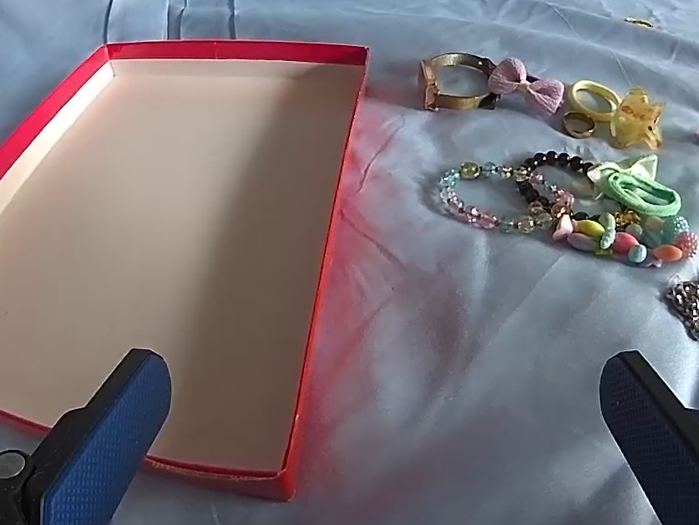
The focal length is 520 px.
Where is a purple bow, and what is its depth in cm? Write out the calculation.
Location: (509, 79)
Endpoints: (492, 71), (563, 97)
Span in pixels = √((563 − 492)² + (97 − 71)²) = 76 px
Actual span ≈ 4.9 cm
Distance = focal length × actual span / span in pixels = 520 × 4.9 / 76 = 33.5 cm
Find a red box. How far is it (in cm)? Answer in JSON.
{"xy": [160, 206], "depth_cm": 25.7}
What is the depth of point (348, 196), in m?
0.266
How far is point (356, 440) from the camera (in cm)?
16.6
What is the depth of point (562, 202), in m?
0.245
